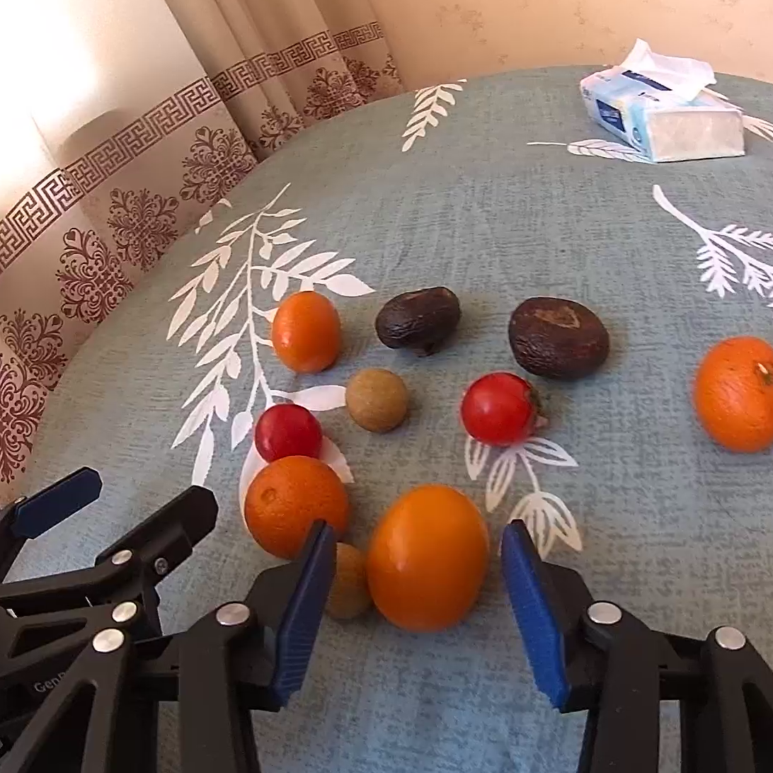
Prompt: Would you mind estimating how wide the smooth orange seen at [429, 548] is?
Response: 3 cm

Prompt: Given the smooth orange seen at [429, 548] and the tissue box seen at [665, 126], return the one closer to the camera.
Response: The smooth orange

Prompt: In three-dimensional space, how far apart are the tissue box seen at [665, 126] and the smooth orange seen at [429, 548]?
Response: 31 cm

